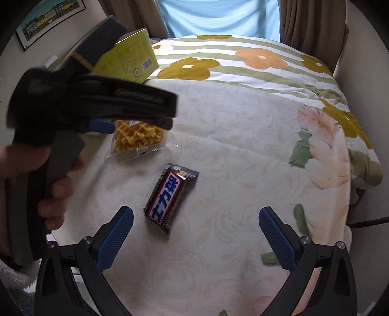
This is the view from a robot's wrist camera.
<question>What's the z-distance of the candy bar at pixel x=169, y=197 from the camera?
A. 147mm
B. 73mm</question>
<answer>A</answer>
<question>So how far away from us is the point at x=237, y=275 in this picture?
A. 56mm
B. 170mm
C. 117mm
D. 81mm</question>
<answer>C</answer>
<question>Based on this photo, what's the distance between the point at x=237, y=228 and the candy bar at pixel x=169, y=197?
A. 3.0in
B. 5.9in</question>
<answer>A</answer>
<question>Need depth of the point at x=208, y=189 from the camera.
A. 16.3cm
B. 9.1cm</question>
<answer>A</answer>
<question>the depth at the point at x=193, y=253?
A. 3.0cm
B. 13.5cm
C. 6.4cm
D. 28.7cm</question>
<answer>B</answer>
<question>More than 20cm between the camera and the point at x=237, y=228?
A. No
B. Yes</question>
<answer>A</answer>
